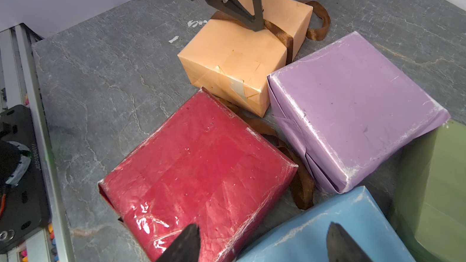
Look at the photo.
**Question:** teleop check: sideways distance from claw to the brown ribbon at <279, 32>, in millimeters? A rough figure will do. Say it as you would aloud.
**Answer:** right by twenty-two millimetres

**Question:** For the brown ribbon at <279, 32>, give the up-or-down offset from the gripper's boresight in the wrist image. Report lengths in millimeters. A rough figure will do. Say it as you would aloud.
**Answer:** up by sixty-nine millimetres

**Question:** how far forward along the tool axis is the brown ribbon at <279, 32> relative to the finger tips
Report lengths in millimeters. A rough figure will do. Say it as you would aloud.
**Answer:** two hundred thirty-six millimetres

